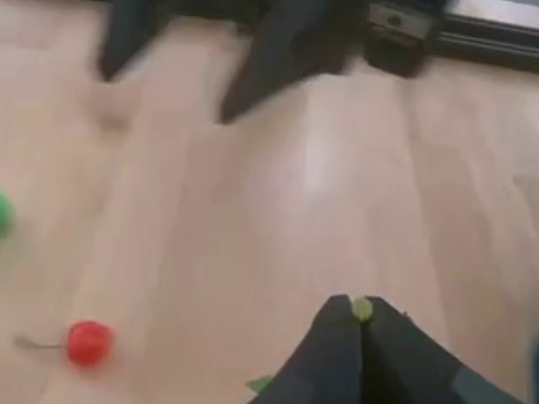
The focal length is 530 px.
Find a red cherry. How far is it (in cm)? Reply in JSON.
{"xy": [92, 336], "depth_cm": 28.1}
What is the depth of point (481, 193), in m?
0.45
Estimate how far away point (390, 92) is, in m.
0.54
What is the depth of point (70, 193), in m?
0.37
